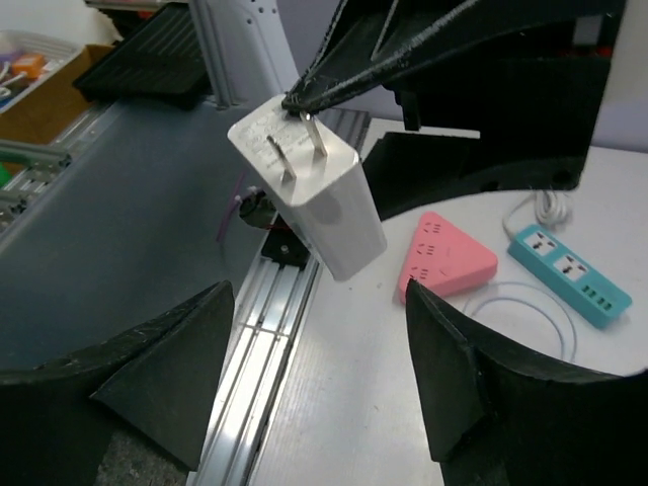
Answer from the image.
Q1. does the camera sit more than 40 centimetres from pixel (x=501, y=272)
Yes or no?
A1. Yes

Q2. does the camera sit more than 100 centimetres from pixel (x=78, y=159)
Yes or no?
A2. No

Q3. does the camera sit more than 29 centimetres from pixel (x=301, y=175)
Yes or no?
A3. No

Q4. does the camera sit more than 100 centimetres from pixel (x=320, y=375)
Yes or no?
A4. No

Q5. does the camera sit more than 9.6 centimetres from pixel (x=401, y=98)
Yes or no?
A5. Yes

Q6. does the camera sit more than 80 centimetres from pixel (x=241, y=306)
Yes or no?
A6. No

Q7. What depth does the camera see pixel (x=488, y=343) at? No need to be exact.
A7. I'd say 9 centimetres.

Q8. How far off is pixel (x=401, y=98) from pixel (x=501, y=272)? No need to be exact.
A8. Roughly 42 centimetres in a straight line.

